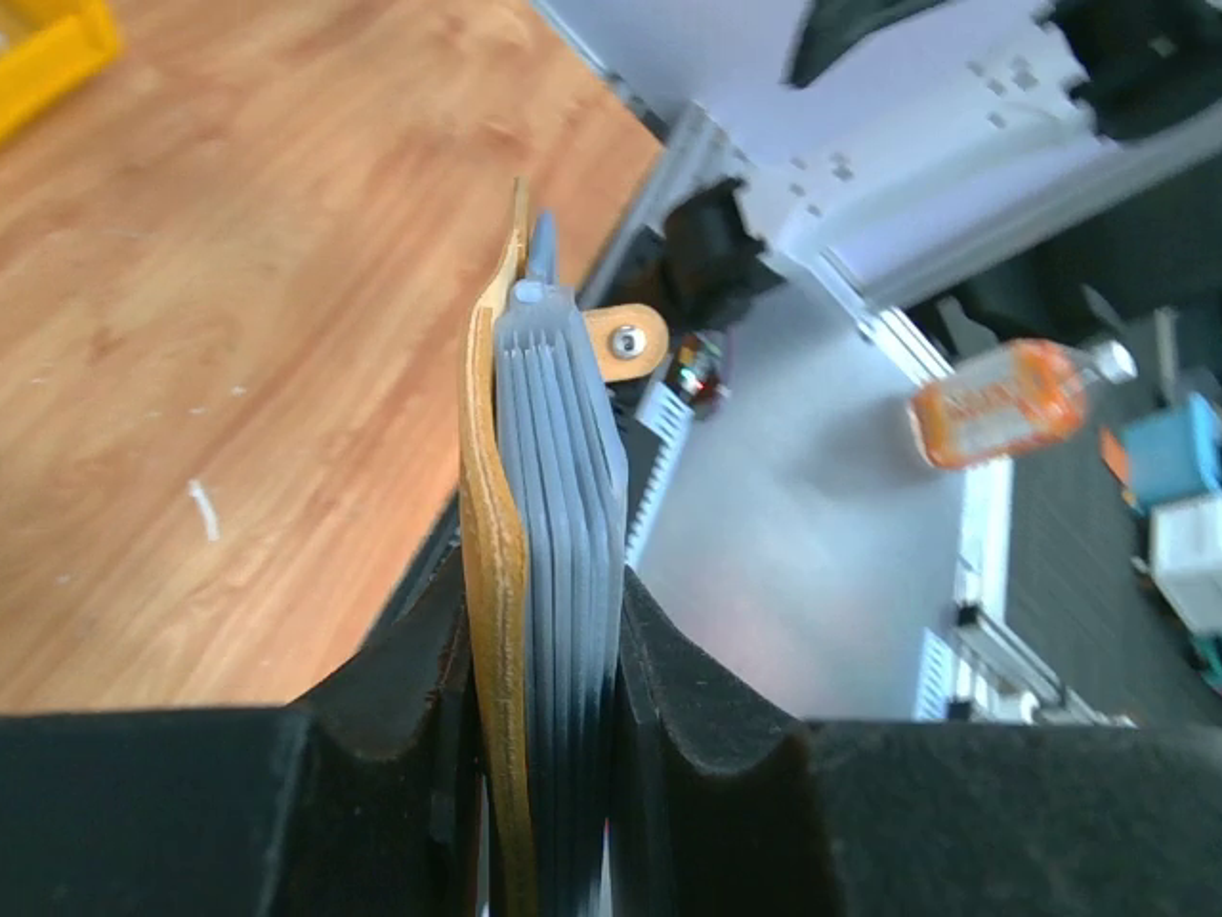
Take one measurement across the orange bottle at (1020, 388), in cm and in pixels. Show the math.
Real size ≈ 10.4 cm
Opposite edges: (1007, 345), (1038, 445)
Apparent size = √((1038 − 1007)² + (445 − 345)²) = 105 px
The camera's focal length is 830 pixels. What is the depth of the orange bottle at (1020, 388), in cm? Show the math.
Distance = focal length × real size / apparent size = 830 × 10.4 / 105 = 82.2 cm
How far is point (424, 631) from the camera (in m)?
0.104
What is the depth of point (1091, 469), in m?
3.520
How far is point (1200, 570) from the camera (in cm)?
319.2
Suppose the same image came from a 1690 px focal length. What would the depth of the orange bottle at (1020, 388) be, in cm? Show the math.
Distance = focal length × real size / apparent size = 1690 × 10.4 / 105 = 167.4 cm
